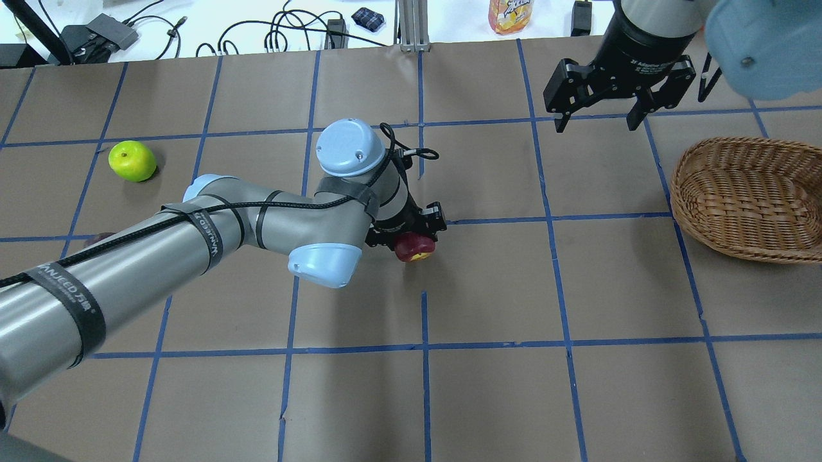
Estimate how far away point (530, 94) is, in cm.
99.4
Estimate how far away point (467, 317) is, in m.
0.80
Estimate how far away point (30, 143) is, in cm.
103.4
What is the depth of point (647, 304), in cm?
79.7
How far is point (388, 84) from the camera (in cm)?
103.3
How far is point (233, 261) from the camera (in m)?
0.87
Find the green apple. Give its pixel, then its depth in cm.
(131, 160), 90.5 cm
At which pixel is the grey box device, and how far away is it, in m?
(96, 42), 1.229 m
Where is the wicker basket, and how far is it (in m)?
(754, 197), 0.849 m
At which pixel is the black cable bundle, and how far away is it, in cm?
(298, 23), 122.7 cm
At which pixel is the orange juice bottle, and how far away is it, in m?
(505, 17), 1.140 m
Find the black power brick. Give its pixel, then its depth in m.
(335, 25), 1.209 m
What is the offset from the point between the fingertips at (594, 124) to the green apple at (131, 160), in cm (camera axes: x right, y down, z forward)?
-79.8, -0.6, 33.6
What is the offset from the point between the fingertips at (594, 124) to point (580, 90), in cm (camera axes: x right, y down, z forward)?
-4.0, -2.4, -6.0
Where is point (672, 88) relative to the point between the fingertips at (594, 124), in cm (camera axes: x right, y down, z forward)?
5.8, -2.3, -7.0
